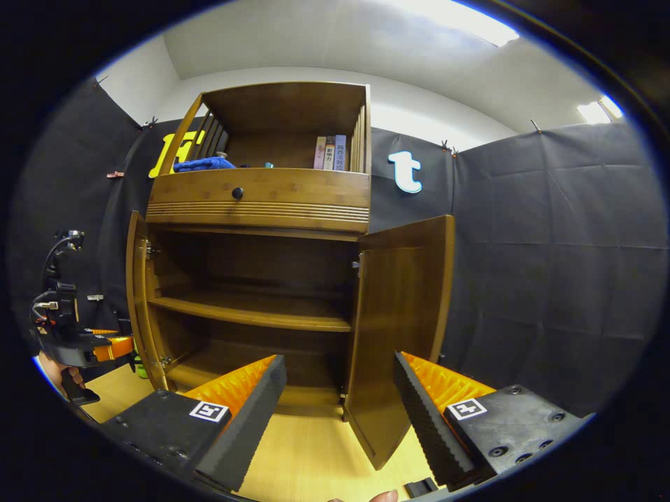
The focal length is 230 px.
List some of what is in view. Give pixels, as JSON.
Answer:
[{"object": "pale wood floor", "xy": [308, 453]}]

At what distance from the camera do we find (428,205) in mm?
1178

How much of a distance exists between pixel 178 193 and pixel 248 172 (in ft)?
0.629

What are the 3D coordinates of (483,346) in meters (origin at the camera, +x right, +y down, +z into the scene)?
(0.731, 0.532, 0.831)

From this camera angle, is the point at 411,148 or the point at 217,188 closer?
the point at 217,188

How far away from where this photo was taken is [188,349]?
596mm

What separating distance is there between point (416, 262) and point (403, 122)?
1455mm

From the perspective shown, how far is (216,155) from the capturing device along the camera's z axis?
765 mm

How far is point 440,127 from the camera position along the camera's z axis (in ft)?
4.283

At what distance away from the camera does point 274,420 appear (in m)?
0.478

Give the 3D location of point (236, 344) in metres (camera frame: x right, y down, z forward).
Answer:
(-0.412, 0.437, 0.793)

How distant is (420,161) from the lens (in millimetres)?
1196

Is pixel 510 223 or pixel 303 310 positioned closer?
pixel 303 310

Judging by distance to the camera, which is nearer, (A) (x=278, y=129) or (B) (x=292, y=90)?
(B) (x=292, y=90)

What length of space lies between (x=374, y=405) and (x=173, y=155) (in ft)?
2.798

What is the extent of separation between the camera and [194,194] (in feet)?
1.462

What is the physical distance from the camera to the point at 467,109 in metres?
1.519

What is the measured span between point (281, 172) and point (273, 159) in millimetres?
482
